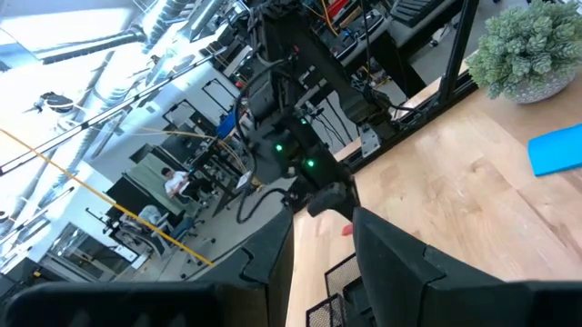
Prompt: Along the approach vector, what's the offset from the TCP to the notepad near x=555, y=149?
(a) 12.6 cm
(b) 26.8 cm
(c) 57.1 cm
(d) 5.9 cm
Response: (b)

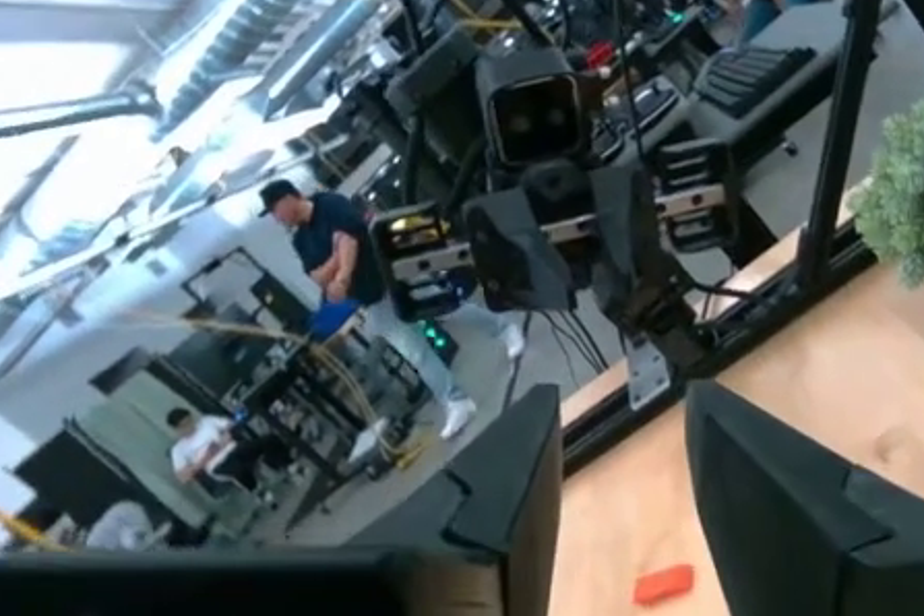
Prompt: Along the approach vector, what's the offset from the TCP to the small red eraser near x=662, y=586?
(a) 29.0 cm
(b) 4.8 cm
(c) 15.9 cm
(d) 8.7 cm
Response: (a)

